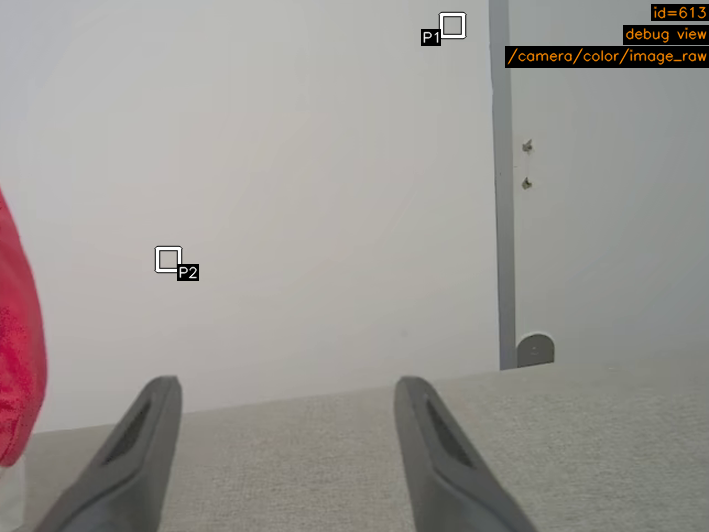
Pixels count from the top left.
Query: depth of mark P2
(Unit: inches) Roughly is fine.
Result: 21 inches
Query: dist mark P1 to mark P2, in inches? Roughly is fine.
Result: 14 inches
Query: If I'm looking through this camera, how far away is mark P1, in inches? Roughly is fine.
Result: 20 inches
